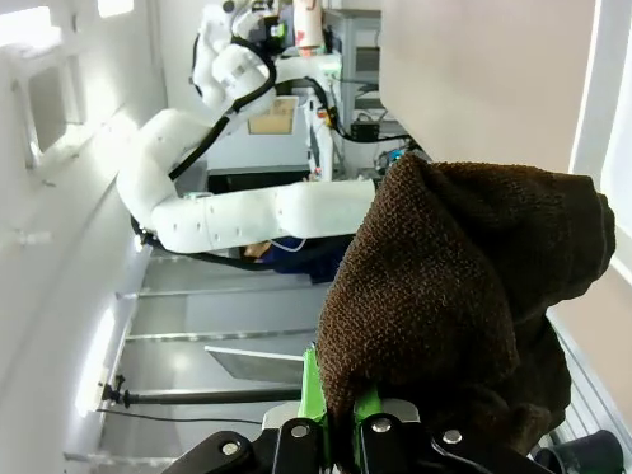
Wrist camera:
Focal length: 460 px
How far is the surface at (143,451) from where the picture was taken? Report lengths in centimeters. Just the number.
287.6

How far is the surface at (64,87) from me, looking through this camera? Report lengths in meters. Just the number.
2.693

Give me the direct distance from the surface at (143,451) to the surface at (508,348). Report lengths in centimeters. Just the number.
338.1

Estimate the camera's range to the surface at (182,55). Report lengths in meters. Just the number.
4.820

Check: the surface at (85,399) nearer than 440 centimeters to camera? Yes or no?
Yes.

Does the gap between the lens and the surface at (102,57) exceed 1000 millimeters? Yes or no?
Yes.

